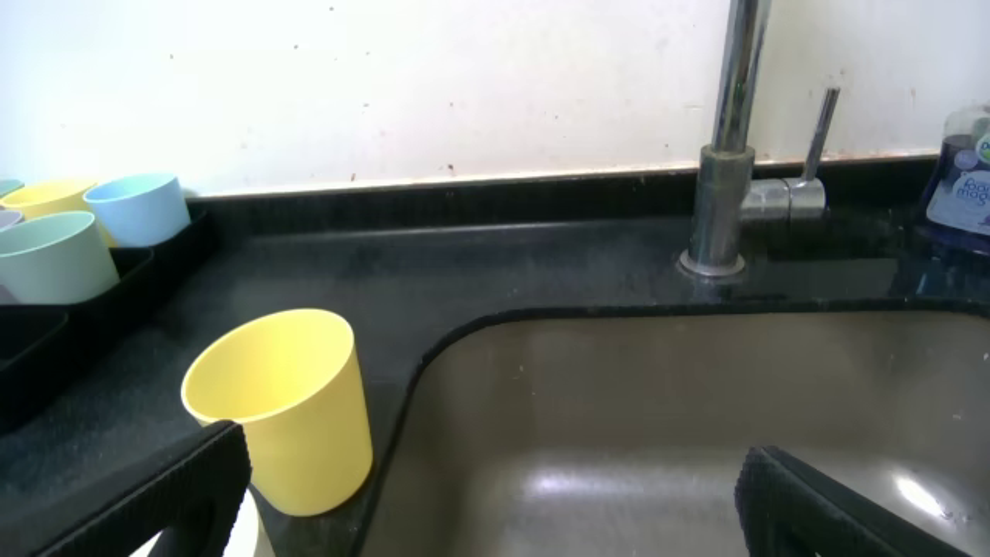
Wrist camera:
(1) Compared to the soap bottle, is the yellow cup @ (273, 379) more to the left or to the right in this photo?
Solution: Left.
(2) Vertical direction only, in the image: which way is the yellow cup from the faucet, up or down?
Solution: Down.
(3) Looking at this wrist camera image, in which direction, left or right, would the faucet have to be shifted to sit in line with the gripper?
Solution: Left.
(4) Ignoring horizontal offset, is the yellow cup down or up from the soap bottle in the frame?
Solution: Down.
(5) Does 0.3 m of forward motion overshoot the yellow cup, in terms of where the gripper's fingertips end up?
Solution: Yes.
